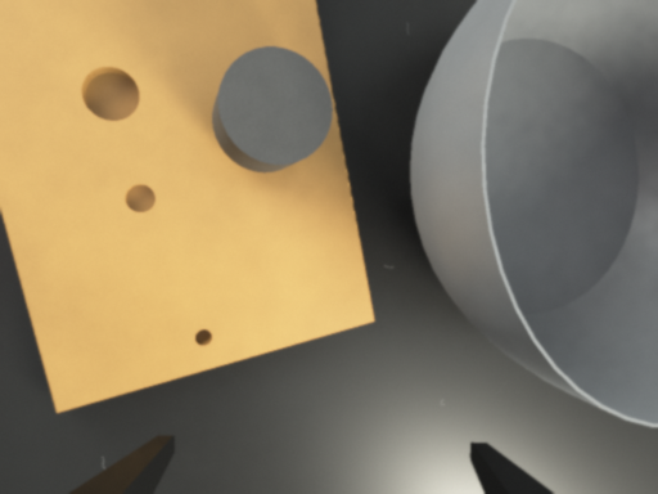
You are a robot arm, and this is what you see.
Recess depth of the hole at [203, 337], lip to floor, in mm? ~6 mm.
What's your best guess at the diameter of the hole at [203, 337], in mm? ~7 mm.
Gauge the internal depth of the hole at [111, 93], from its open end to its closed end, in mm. ~7 mm.
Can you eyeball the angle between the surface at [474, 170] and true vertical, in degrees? ~0 deg.
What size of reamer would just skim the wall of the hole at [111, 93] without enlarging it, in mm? ~19 mm.
